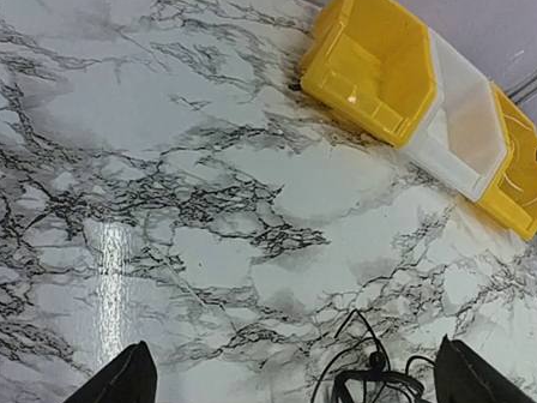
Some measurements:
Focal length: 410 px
Sweeping your eyes across from the right edge, would the yellow bin seen at 368,65 be seen after or before the midpoint?
Before
Swinging the camera right or left would put the translucent white bin seen at 474,143 closer to the centre of view. Which is it?
Right
For someone facing the lens head-on, which arm, left or right, would have to reach across their body to touch the yellow bin seen at 368,65?
Right
